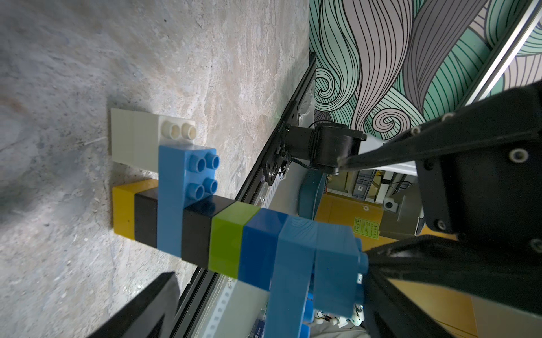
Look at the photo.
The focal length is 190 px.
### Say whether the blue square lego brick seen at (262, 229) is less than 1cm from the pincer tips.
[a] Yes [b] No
[b] No

